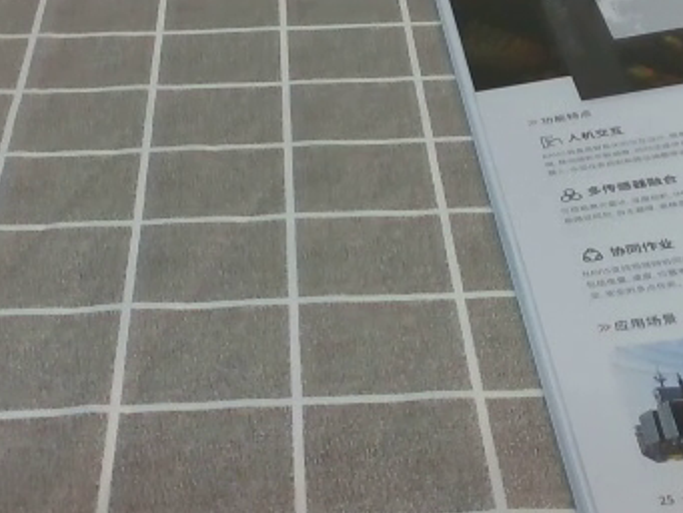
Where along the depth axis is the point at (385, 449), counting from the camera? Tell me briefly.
The point at (385, 449) sits 309 mm from the camera.
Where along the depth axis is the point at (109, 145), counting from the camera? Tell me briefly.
The point at (109, 145) sits 410 mm from the camera.
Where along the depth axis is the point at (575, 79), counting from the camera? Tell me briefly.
The point at (575, 79) sits 430 mm from the camera.
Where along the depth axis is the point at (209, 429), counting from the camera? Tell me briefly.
The point at (209, 429) sits 314 mm from the camera.
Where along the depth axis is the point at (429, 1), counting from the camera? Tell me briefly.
The point at (429, 1) sits 482 mm from the camera.
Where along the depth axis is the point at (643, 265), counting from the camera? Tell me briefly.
The point at (643, 265) sits 357 mm from the camera.
